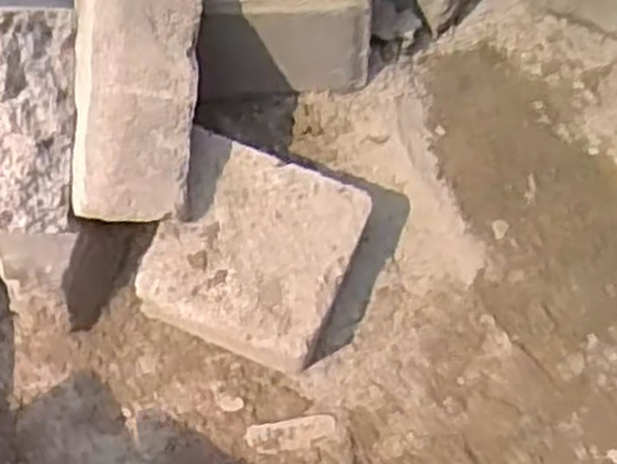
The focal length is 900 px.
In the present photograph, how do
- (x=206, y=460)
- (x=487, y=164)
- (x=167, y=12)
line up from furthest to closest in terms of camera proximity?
(x=487, y=164) > (x=206, y=460) > (x=167, y=12)

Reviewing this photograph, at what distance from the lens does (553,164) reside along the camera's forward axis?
23.24 inches

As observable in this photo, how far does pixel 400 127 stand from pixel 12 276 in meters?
0.261

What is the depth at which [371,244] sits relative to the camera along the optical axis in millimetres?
567

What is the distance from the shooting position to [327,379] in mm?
542

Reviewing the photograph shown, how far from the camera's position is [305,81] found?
593 millimetres

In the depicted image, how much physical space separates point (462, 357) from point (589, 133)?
0.169 metres

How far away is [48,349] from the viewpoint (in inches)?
21.53

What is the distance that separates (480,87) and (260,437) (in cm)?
27.0

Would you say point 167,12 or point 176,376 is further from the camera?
point 176,376

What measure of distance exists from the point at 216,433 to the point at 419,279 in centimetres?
15.8

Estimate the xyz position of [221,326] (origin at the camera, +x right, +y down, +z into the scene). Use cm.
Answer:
(-4.8, 5.3, 49.6)

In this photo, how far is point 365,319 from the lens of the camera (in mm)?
554

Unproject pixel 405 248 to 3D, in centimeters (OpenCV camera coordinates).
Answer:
(6.1, 1.1, 57.3)

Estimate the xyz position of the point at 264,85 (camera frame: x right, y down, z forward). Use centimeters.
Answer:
(-3.0, -9.6, 60.5)

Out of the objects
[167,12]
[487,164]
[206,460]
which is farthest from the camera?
[487,164]

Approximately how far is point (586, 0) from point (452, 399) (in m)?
0.264

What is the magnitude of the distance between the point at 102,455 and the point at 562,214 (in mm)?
322

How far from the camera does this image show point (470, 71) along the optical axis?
61.4 cm

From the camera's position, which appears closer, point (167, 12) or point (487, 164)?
point (167, 12)

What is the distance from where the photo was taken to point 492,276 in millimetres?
561

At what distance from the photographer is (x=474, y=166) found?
0.592 m

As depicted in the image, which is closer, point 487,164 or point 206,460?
point 206,460
